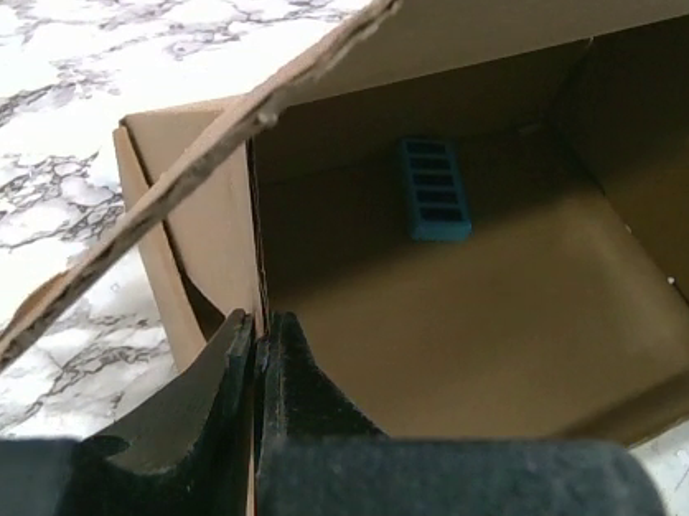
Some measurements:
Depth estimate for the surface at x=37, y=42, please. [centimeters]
approx. 35.6 cm
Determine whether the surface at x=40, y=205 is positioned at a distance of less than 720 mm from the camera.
yes
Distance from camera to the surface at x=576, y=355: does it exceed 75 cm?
no
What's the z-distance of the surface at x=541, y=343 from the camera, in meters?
approx. 0.317 m
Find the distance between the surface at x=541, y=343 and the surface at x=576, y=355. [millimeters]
approx. 17 mm
